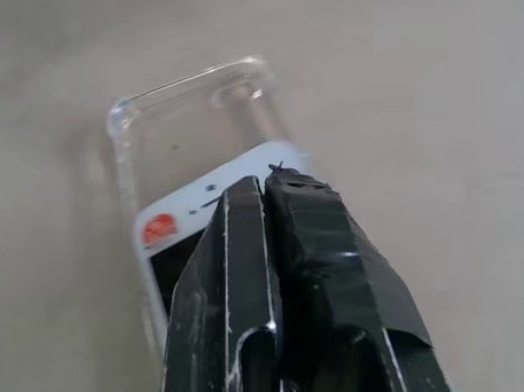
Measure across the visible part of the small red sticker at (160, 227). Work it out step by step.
Actual span: about 1.1 cm
Edges: (144, 237), (174, 219)
Span in the image = sqrt((174 - 144)^2 + (237 - 219)^2) = 35 px
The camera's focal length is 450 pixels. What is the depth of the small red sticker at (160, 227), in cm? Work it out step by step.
Depth = focal length * actual span / span in the image = 450 * 1.1 / 35 = 14.1 cm
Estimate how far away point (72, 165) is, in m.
0.166
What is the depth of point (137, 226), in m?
0.137
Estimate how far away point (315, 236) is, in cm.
6.6
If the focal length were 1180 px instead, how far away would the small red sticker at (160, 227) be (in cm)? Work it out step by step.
Depth = focal length * actual span / span in the image = 1180 * 1.1 / 35 = 37.1 cm
